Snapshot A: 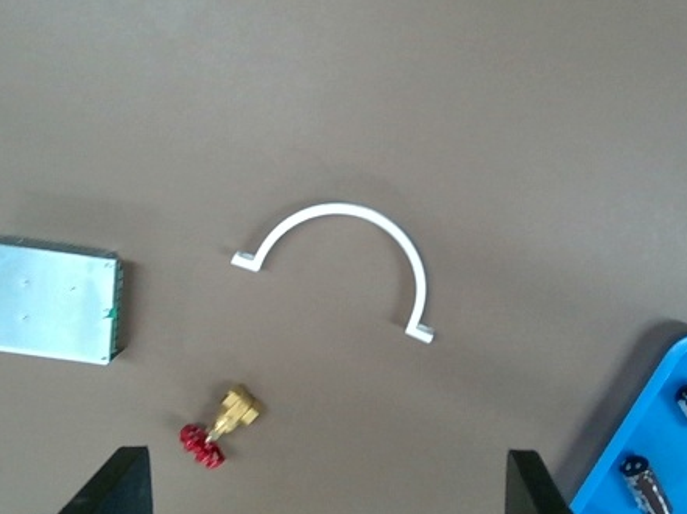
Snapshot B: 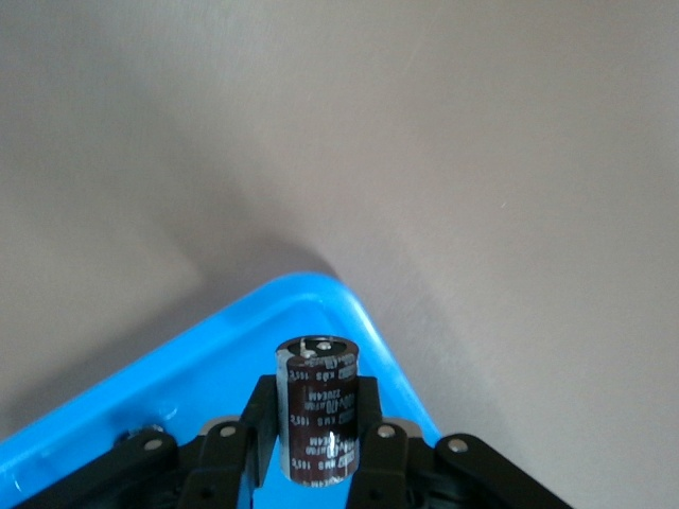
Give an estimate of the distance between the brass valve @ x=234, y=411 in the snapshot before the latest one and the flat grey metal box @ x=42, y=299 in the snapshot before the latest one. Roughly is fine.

~201 mm.

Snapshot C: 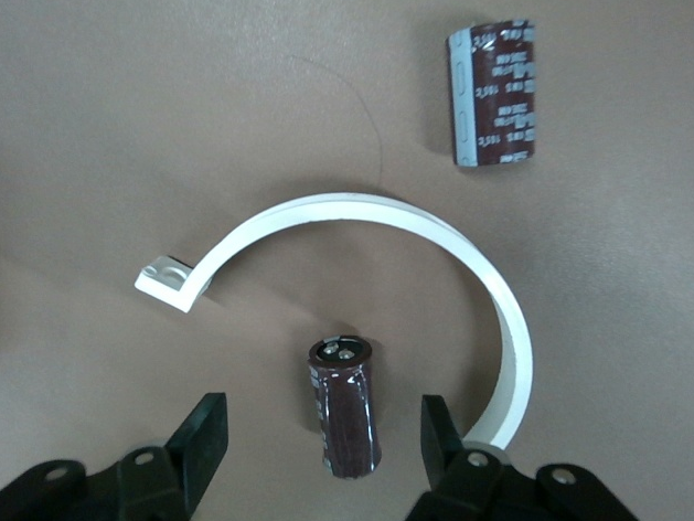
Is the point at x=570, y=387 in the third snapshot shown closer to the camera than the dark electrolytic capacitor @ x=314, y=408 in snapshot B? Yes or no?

No.

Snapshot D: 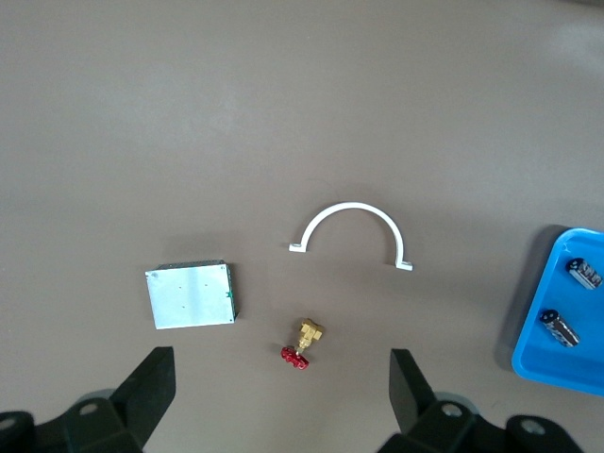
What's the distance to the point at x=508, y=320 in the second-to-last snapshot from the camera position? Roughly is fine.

~174 mm.

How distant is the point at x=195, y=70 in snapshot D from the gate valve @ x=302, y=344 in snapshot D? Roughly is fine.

~467 mm.

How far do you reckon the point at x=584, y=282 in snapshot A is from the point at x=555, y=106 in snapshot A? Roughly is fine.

~169 mm.

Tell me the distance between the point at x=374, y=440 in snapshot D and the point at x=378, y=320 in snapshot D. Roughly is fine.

~233 mm.

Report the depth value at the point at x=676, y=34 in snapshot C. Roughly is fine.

~160 mm.

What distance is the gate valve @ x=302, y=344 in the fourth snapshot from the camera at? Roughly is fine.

~606 mm.

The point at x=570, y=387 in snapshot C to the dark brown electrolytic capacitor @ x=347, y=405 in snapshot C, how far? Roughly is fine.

~113 mm.

